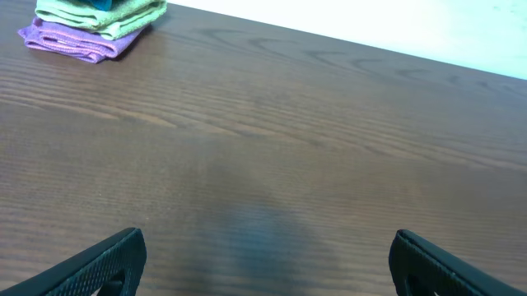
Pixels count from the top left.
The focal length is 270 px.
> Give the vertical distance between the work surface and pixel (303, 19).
~1.8 centimeters
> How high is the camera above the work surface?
~22.6 centimeters
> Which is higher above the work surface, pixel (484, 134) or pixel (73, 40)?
Pixel (73, 40)
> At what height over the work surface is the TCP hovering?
~13.5 centimeters
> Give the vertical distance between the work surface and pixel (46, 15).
~3.9 centimeters
